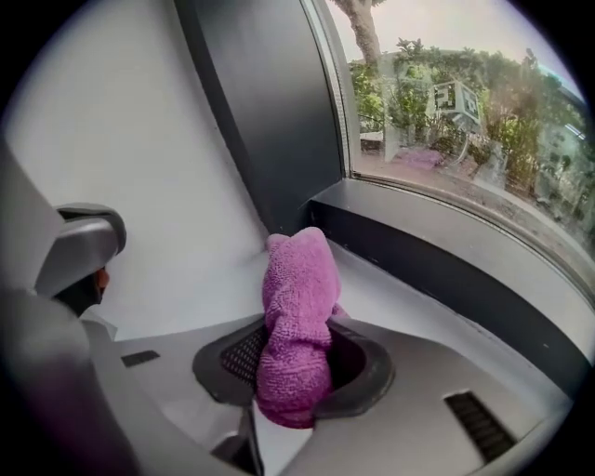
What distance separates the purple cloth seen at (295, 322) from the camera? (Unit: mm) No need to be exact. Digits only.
64
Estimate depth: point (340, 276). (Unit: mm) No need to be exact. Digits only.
135
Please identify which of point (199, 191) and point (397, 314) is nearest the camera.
point (397, 314)
